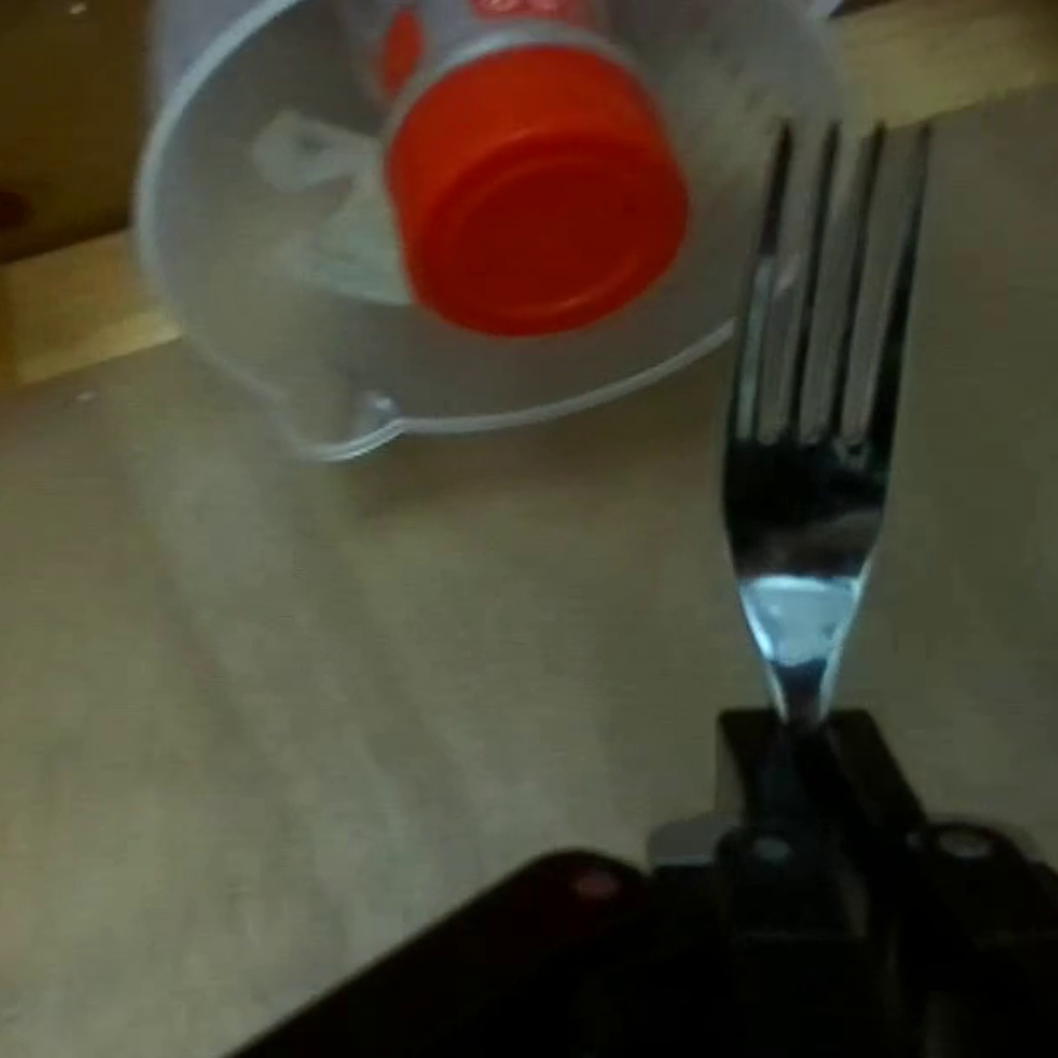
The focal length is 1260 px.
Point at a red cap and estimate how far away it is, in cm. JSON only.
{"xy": [537, 190], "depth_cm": 21.6}
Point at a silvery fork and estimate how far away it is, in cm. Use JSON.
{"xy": [807, 501], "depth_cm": 17.0}
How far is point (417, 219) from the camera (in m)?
0.22
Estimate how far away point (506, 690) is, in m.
0.31
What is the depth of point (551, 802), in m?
0.30
